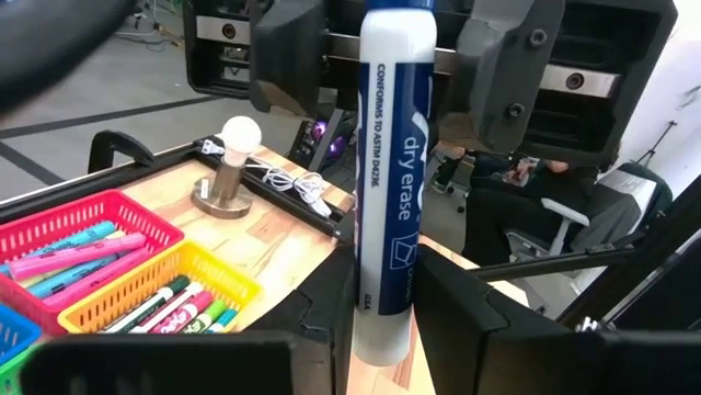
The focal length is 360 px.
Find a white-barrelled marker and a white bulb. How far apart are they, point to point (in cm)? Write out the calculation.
White-barrelled marker: at (389, 187), depth ~ 8.6 cm
White bulb: at (239, 137), depth ~ 53.2 cm
Offset in the image plane ~ 20.1 cm
Depth offset = 53.2 - 8.6 = 44.6 cm
Distance = sqrt(offset in the image plane**2 + depth offset**2) = sqrt(20.1**2 + 44.6**2) = 48.9 cm
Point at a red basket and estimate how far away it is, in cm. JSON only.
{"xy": [66, 225], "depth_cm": 39.0}
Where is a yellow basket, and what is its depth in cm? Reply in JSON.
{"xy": [214, 285], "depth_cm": 41.6}
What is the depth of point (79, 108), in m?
2.231
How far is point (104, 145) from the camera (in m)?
0.557
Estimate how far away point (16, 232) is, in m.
0.345
